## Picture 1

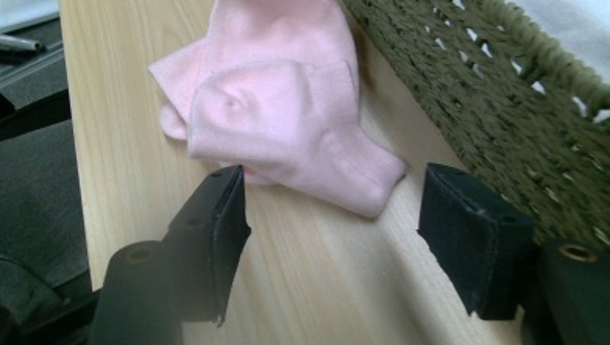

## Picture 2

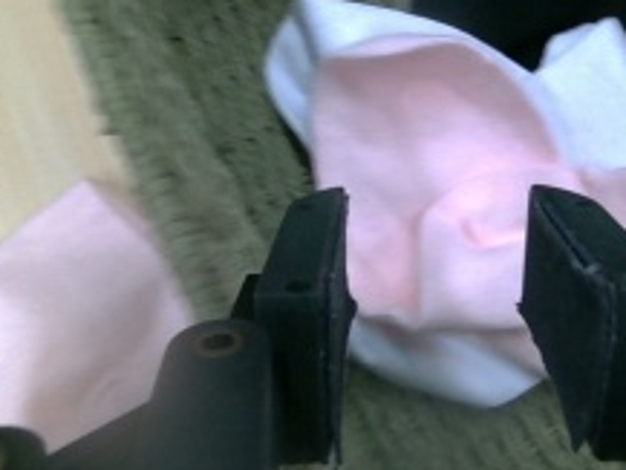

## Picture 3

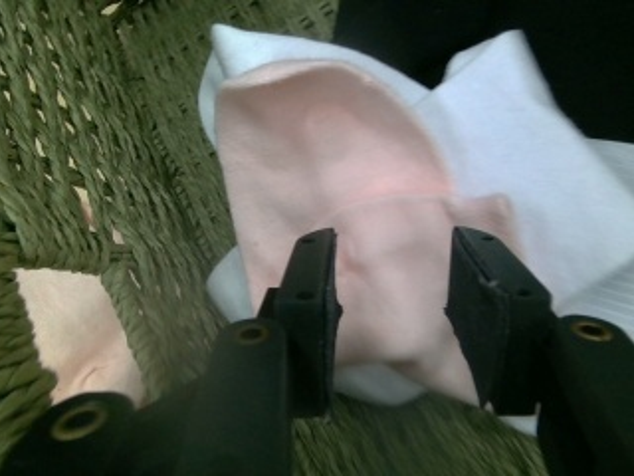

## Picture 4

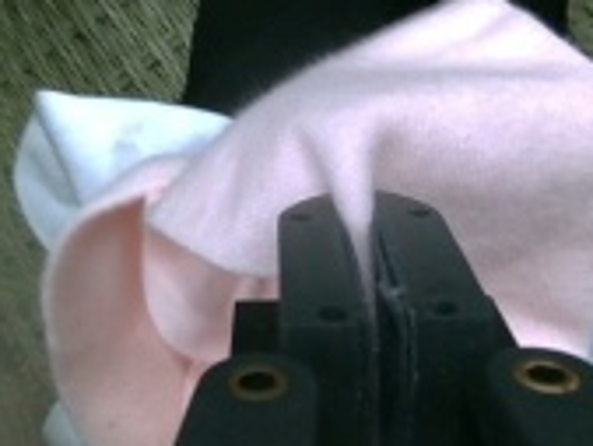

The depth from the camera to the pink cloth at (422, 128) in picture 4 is 12.8 cm.
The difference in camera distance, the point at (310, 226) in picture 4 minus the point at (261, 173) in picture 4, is -2.7 cm.
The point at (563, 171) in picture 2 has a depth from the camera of 18.7 cm.
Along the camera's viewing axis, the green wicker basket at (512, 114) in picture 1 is 11.1 cm out.
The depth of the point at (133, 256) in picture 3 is 13.7 cm.
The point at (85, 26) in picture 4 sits 26.7 cm from the camera.
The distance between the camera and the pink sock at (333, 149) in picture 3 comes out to 15.0 cm.
